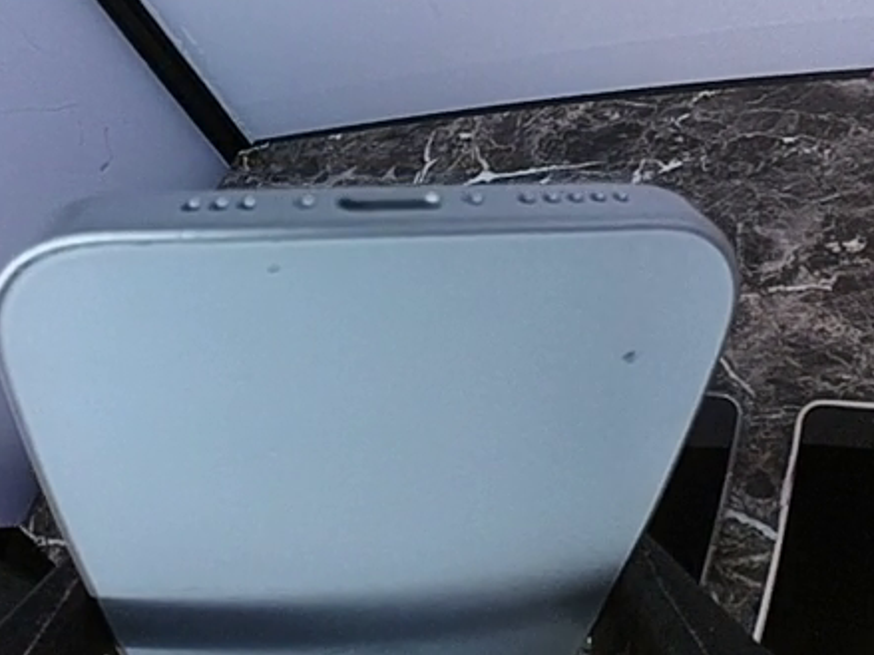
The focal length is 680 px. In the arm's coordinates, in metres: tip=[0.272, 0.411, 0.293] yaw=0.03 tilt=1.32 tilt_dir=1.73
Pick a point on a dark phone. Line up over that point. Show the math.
Dark phone: pixel (843, 572)
Spot straight below the gripper: (364, 573)
Error right in the image ≈ 0.120 m
Error up in the image ≈ 0.035 m
Image right, in the arm's axes = (cos(yaw), sin(yaw)) = (cos(0.03), sin(0.03)) = (1.000, 0.030)
Image up, in the arm's axes = (-sin(yaw), cos(yaw)) = (-0.030, 1.000)
Move = error right × image right + error up × image up = 0.120 × (1.000, 0.030) + 0.035 × (-0.030, 1.000) = (0.119, 0.039) m
Goal = tip + move = (0.272, 0.411) + (0.119, 0.039) = (0.391, 0.450) m
Distance to move = √(0.119² + 0.039²) = 0.125 m
Lined up already (within 0.02 m)? 0.125 ≥ 0.02, so no
